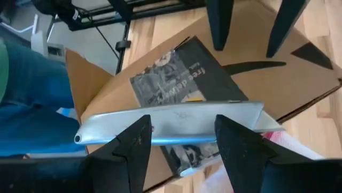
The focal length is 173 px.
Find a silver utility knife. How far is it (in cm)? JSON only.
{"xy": [171, 126], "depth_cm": 13.1}
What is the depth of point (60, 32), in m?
2.056
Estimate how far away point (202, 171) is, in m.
0.382
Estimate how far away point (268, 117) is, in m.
0.124
